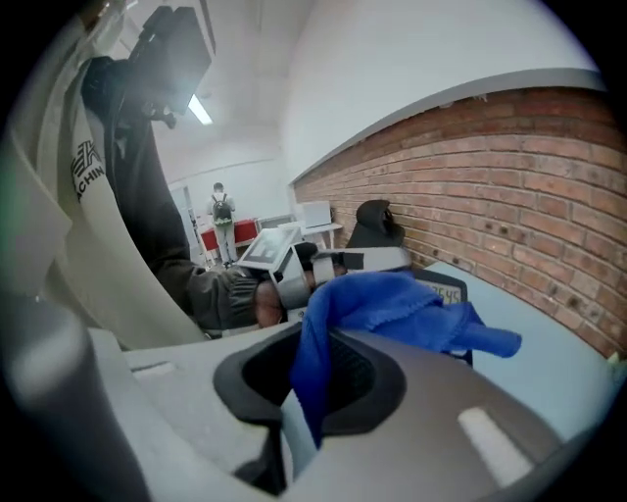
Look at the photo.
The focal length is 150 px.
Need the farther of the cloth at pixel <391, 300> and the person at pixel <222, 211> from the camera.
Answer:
The person.
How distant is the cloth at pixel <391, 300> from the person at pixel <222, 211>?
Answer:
Around 109.6 in.
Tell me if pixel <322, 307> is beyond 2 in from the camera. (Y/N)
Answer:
Y.
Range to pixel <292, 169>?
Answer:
Around 97.3 in.
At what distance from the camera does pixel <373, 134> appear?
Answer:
Around 30.0 in.
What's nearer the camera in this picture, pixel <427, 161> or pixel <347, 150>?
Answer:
Pixel <427, 161>.
